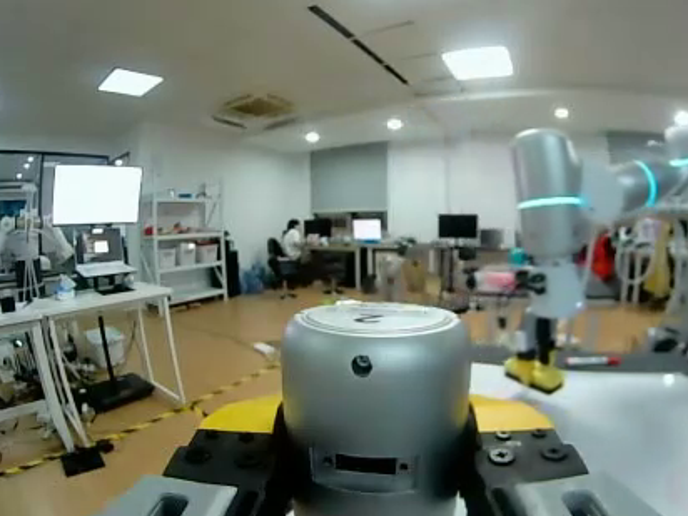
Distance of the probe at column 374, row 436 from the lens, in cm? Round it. 7 cm
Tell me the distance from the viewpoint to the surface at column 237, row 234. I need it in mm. 5322 mm
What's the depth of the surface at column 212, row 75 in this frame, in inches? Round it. 121 in
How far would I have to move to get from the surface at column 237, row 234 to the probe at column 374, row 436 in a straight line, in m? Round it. 5.52 m
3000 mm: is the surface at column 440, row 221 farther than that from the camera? yes
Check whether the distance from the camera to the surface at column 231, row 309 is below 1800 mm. no
